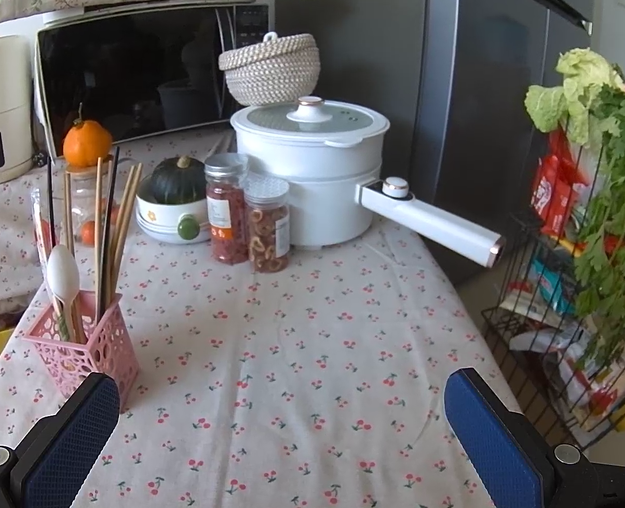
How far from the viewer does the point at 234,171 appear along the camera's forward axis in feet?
1.54

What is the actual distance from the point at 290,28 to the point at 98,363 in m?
0.81

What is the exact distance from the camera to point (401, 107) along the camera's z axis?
714mm

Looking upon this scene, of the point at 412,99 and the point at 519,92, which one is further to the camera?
the point at 519,92

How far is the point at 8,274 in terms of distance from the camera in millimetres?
604

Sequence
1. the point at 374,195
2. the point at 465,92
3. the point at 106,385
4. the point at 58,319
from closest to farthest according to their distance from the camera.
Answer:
the point at 106,385 < the point at 58,319 < the point at 374,195 < the point at 465,92

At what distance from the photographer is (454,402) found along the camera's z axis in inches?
4.17

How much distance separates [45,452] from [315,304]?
0.43m

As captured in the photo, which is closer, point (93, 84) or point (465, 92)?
point (93, 84)

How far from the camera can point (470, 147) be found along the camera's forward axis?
72.7cm

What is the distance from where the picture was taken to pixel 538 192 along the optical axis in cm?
47.6

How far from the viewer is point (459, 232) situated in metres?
0.45

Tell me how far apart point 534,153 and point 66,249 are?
3.680 ft

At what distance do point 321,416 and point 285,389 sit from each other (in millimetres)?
48

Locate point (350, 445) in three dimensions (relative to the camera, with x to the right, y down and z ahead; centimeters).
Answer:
(3.6, 17.3, 31.7)

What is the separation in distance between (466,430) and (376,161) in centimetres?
48.9

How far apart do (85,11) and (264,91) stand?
1.155ft

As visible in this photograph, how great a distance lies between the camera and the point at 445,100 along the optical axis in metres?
0.62

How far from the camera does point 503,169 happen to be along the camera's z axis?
86.1cm

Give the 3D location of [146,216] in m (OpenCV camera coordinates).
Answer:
(-0.250, -0.058, 0.542)

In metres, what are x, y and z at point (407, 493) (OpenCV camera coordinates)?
(0.084, 0.201, 0.274)

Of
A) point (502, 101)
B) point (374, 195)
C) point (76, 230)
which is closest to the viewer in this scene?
point (374, 195)

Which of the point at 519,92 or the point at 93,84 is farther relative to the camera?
the point at 519,92
